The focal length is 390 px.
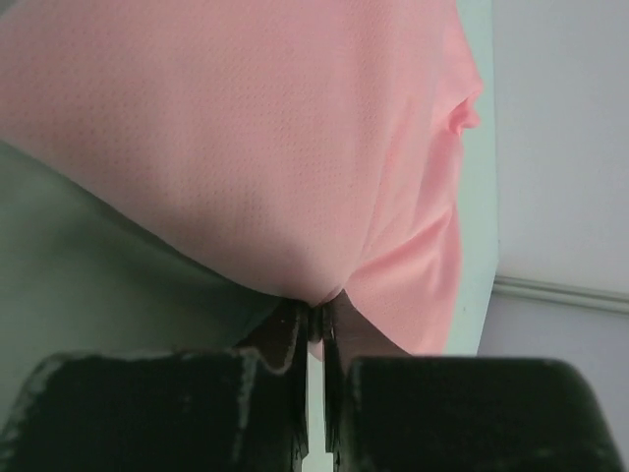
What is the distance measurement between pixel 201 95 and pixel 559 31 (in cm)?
49.8

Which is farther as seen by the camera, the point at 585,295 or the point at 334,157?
the point at 585,295

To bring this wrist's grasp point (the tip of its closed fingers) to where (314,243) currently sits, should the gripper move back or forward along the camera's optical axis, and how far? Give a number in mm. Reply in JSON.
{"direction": "back", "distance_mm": 33}

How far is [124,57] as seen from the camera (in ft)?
0.246

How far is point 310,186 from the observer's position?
0.373ft

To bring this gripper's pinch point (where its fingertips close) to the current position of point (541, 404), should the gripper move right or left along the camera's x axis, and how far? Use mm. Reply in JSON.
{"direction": "right", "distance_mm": 19}

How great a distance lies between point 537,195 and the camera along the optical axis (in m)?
0.589

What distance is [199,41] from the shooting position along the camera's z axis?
0.285ft

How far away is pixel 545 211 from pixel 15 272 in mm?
676

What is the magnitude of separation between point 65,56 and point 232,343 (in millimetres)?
87

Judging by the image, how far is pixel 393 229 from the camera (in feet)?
0.586

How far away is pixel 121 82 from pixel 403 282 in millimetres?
154

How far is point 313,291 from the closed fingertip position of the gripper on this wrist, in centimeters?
2.7

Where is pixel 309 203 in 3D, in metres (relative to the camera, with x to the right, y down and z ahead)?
(-0.003, -0.011, 0.114)

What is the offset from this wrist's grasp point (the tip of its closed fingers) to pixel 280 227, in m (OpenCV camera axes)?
(-0.009, -0.020, -0.043)

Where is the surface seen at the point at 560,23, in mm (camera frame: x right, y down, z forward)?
(270, -241, 425)

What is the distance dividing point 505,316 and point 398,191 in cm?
64.4

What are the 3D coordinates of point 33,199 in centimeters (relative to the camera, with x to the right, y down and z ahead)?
(-5.5, -0.8, 7.3)

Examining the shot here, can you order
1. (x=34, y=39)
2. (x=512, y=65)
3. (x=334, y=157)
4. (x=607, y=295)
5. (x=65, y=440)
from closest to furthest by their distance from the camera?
(x=65, y=440) < (x=34, y=39) < (x=334, y=157) < (x=512, y=65) < (x=607, y=295)

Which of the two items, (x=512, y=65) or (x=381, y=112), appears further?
(x=512, y=65)

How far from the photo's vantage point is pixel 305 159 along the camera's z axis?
112mm

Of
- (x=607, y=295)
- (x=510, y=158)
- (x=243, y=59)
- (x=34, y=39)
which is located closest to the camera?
(x=34, y=39)

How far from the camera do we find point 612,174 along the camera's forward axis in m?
0.514

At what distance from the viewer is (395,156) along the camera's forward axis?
160mm

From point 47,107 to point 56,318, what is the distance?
0.042 metres

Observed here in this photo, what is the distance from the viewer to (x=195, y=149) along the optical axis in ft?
0.289

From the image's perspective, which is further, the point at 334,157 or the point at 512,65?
the point at 512,65
